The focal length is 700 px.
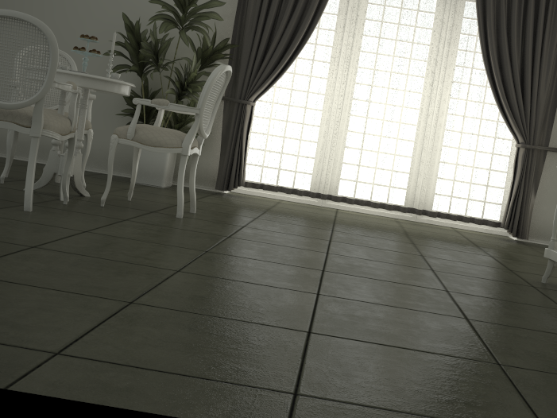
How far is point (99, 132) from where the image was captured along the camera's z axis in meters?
7.29

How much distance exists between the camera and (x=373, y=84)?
270 inches

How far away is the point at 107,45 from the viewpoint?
23.7ft

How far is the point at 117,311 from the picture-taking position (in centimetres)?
222

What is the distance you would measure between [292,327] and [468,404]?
0.68m

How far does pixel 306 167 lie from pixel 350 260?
3119 millimetres

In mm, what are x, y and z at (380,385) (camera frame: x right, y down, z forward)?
(269, 462, 1871)

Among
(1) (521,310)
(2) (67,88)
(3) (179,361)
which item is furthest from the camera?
(2) (67,88)

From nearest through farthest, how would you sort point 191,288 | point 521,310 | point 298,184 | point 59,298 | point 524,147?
point 59,298, point 191,288, point 521,310, point 524,147, point 298,184

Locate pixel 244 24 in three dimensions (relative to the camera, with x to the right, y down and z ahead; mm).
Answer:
(-339, -1823, 6852)

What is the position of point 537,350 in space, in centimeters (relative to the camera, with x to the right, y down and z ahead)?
(92, 51, 249)

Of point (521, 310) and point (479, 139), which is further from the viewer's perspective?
point (479, 139)

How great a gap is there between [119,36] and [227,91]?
51.0 inches

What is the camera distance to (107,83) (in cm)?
458

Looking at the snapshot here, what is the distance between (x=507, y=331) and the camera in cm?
273

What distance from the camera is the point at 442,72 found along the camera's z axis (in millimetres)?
6801

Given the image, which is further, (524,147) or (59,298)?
(524,147)

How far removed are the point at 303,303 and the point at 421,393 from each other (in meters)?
0.91

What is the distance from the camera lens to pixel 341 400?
172 centimetres

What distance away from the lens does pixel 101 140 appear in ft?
23.9

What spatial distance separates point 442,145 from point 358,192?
954 millimetres

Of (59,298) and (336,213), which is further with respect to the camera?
(336,213)

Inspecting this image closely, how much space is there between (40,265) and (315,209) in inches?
174
